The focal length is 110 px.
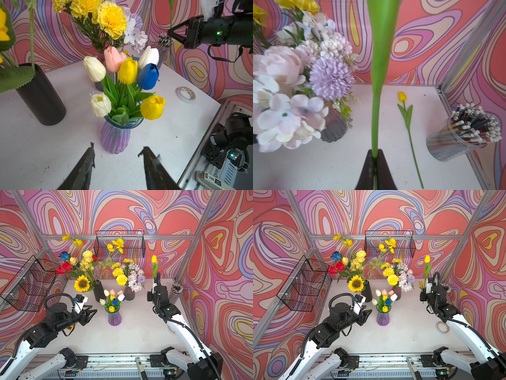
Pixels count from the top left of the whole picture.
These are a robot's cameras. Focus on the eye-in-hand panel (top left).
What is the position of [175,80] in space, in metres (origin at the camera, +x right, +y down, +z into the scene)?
(0.300, -0.085, 0.686)

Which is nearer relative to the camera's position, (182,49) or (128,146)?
(128,146)

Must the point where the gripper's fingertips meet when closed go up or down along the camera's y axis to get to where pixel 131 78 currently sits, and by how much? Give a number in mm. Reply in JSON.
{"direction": "up", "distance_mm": 75}

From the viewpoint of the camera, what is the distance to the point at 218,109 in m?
0.61

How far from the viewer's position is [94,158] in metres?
0.35

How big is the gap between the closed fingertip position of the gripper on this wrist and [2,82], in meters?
0.15

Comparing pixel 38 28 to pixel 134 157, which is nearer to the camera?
pixel 134 157

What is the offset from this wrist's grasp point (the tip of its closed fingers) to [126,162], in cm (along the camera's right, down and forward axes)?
(0.4, 16.8, 27.2)

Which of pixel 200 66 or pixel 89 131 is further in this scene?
pixel 200 66

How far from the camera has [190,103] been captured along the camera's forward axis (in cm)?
59.2

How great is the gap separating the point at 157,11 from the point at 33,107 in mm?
860

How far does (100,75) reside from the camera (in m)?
0.18

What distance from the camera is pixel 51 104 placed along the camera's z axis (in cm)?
32.3

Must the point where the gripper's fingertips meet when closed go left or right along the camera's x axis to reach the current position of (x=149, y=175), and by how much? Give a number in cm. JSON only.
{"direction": "right", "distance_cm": 2.4}

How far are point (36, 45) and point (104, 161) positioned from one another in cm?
56.1

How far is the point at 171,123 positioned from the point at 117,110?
391mm

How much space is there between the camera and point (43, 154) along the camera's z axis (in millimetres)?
328

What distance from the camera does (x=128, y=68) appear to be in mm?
171

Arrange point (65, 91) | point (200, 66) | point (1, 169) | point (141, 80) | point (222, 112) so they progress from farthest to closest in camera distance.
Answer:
point (200, 66), point (222, 112), point (65, 91), point (1, 169), point (141, 80)

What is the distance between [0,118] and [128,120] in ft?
1.62

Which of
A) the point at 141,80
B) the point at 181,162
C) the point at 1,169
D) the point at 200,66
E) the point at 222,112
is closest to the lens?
the point at 141,80

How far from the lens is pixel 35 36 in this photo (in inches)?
17.27

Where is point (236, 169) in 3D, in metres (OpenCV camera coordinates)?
(0.408, 0.262, 0.436)

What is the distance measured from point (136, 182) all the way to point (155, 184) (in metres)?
0.34

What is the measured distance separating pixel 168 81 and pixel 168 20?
1.230ft

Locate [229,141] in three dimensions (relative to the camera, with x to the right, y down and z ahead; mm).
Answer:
(371, 159, 419)

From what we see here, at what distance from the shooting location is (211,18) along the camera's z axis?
28.2 cm
